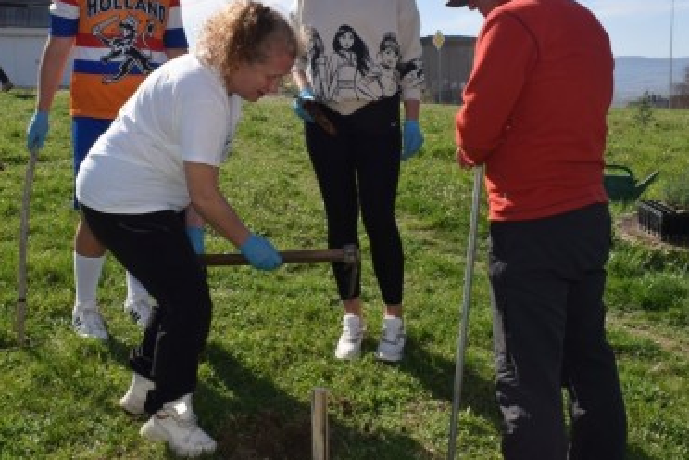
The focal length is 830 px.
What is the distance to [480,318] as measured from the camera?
5237 mm

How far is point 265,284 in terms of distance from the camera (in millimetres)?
5761

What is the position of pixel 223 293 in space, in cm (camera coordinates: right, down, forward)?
(-82, 43, 557)

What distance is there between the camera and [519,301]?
2919 millimetres

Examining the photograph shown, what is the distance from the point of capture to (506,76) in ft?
8.98

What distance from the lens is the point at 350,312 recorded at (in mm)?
4699

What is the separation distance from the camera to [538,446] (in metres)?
2.86

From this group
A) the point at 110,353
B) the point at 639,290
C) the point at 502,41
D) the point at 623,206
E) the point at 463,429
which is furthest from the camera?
the point at 623,206

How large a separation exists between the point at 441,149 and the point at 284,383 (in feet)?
21.9

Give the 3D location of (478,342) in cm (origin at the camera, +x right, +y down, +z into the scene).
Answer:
(78, 65, 492)

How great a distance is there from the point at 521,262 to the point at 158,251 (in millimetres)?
1448

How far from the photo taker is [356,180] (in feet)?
15.6

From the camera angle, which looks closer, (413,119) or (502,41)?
(502,41)

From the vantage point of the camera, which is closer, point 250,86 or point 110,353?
point 250,86

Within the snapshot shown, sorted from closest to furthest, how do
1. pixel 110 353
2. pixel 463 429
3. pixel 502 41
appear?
pixel 502 41
pixel 463 429
pixel 110 353

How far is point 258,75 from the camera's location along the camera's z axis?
323 cm

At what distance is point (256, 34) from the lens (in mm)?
3160

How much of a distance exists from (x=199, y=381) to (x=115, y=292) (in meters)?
1.44

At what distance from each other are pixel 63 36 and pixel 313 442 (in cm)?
261

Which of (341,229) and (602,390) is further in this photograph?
(341,229)

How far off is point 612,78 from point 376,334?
2.47 meters

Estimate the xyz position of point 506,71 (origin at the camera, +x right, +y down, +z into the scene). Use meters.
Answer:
(0.53, -0.52, 2.73)

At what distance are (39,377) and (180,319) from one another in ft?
4.24
